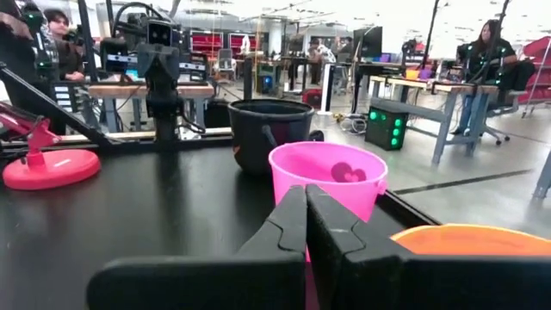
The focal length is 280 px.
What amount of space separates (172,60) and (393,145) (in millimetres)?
3438

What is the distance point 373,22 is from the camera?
4.91m

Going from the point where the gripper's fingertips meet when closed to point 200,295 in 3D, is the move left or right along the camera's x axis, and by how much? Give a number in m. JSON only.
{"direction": "left", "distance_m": 0.020}

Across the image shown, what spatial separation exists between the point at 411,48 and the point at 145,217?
4233mm

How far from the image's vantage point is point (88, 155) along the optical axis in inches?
22.40

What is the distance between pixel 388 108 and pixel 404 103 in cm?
21.5

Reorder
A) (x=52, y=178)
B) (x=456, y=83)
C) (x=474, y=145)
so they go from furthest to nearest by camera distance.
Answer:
(x=474, y=145) → (x=456, y=83) → (x=52, y=178)

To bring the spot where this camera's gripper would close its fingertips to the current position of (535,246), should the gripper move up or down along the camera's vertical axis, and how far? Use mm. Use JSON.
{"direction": "down", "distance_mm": 40}

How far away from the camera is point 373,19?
16.058 ft

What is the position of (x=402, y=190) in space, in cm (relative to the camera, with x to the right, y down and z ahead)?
(113.0, 32.9, 246.1)

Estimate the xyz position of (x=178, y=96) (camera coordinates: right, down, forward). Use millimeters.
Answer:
(-236, -141, 686)

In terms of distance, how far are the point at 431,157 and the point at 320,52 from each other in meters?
2.96

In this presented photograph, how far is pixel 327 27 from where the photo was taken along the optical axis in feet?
17.07

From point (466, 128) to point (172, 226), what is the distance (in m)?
3.95

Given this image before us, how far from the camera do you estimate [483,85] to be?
10.147ft

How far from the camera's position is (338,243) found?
0.211 ft

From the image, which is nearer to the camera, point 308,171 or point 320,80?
point 308,171

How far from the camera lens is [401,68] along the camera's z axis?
3766 millimetres

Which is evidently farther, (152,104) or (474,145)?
(474,145)

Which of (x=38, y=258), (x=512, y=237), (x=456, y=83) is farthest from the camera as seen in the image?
(x=456, y=83)

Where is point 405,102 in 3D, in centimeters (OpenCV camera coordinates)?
(185.0, -71.6, 394.6)

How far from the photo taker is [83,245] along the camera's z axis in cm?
35.1

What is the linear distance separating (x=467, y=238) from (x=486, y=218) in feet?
8.00

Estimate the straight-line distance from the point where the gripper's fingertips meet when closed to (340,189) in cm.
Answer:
18.7

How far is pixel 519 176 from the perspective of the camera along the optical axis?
2.86 metres

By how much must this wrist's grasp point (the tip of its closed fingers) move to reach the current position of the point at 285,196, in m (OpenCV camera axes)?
(-0.007, -0.004, -0.017)
